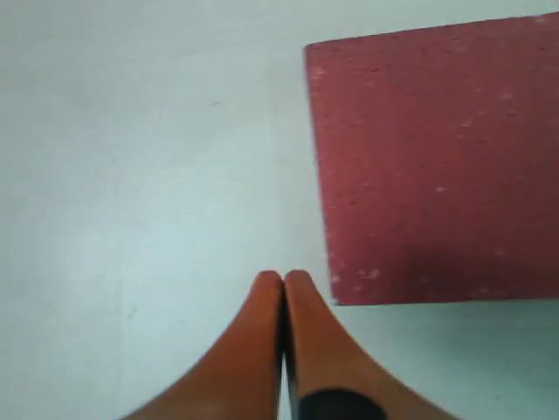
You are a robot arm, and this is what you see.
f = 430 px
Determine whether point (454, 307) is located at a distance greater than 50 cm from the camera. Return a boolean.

false

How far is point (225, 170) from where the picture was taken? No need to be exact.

roughly 10 in

